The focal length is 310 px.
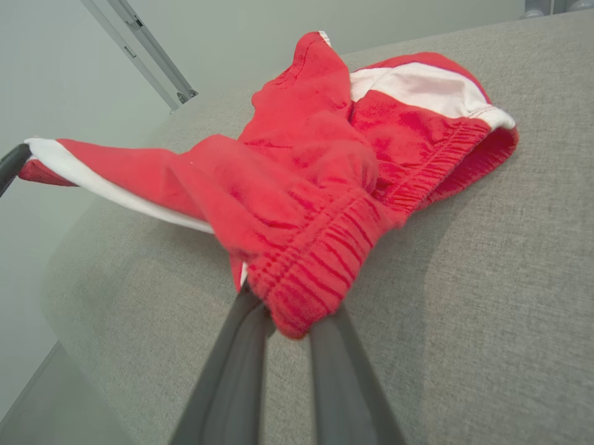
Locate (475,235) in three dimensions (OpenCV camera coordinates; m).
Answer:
(0.100, 0.007, 0.177)

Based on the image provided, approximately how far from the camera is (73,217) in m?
0.799

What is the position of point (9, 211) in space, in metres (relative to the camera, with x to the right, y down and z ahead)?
(-0.699, -0.028, 0.683)

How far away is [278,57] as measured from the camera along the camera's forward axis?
804 mm

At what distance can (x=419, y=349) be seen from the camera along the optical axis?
0.519 feet

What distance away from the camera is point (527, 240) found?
6.45 inches

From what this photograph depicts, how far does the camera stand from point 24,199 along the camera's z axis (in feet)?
2.313

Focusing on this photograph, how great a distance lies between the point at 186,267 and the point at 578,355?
0.264 meters

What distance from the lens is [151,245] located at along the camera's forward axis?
32.5 cm

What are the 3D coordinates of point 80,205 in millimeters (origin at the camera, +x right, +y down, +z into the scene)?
(-601, -47, 807)

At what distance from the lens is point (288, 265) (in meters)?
0.081

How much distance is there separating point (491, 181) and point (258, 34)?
76.9 cm

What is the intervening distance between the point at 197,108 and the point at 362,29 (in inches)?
15.59

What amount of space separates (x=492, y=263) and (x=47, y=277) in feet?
1.817

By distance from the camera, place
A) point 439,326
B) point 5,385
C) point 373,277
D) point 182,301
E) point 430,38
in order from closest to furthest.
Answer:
point 439,326 < point 373,277 < point 182,301 < point 430,38 < point 5,385

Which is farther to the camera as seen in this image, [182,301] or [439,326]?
[182,301]

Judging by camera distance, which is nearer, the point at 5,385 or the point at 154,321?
the point at 154,321

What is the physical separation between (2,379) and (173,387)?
86.7 cm

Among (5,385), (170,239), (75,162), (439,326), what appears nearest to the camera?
(439,326)

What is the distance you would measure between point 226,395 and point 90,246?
43.9cm

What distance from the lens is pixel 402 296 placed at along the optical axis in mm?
176

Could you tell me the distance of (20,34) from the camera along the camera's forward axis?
650 mm
